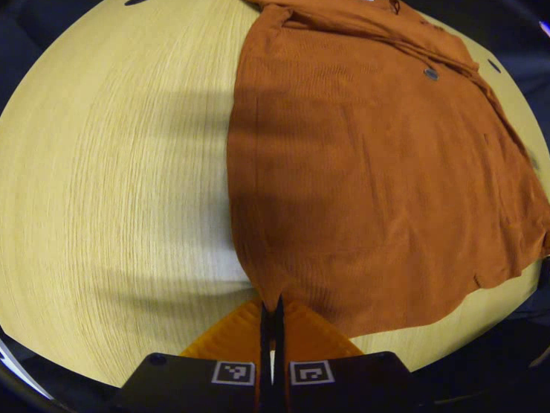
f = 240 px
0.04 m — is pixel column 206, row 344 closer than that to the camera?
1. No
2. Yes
1

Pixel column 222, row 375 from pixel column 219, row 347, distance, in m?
0.028 m.

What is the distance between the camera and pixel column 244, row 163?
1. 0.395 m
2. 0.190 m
2

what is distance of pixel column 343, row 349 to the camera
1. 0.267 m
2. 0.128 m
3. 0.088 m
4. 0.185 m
3

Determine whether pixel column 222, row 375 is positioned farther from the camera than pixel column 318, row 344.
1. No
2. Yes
1

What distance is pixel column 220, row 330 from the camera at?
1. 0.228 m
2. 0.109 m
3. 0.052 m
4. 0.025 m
2

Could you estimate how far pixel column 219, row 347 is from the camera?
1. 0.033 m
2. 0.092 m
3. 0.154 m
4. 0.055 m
2

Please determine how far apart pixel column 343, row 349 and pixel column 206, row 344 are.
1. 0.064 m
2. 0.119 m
1

